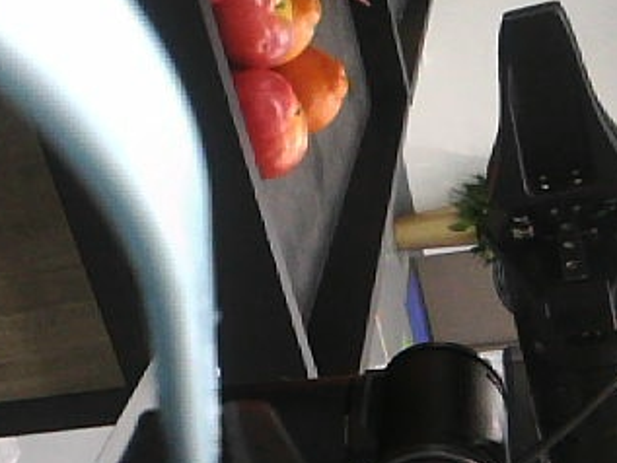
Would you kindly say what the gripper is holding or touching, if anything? A pale, curved object passes close to the gripper, but it isn't clear whether the gripper is holding it.
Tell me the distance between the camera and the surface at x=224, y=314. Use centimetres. around 81 cm
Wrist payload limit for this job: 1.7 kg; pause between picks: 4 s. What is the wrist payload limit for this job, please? 1.7 kg
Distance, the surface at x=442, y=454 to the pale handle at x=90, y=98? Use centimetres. around 37 cm
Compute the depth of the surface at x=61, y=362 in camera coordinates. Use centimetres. around 90 cm
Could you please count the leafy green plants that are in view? There is one leafy green plant in view.
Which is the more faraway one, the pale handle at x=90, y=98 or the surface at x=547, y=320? the surface at x=547, y=320
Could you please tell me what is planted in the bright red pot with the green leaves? The pot is tan, not red.
